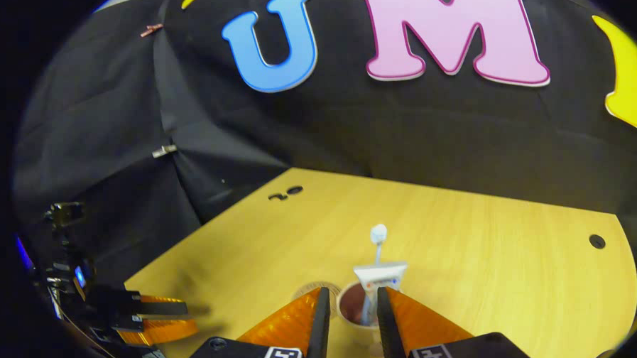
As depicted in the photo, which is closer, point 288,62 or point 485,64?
point 485,64

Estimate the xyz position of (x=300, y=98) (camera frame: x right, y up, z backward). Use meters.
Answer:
(-0.055, 0.246, -0.581)

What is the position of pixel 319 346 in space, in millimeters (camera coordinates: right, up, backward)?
(-3, -79, -71)

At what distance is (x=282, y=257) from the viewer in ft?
1.411

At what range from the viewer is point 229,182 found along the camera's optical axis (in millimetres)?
935

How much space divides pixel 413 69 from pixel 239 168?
29.84 inches

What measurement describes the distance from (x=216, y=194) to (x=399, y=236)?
2.678ft

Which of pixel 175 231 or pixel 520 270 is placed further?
pixel 175 231

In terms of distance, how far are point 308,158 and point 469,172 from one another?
1.596 feet

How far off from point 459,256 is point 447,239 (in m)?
0.052

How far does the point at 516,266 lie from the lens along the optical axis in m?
0.239

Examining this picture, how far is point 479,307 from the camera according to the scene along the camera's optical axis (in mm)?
207

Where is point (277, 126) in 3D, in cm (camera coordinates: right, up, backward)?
(-13.4, 19.1, -70.5)

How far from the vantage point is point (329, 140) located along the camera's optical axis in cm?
63.0

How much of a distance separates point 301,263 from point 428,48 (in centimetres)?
51.6

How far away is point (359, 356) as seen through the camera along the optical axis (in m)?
0.200

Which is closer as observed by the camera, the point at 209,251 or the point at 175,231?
the point at 209,251

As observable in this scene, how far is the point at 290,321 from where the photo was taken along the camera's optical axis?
0.094 meters

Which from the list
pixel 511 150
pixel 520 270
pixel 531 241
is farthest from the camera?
pixel 511 150

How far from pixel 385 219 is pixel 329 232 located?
125 mm

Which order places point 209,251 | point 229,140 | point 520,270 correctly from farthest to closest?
point 229,140
point 209,251
point 520,270

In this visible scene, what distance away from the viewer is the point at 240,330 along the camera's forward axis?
272 mm

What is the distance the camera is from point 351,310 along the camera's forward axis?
8.71 inches
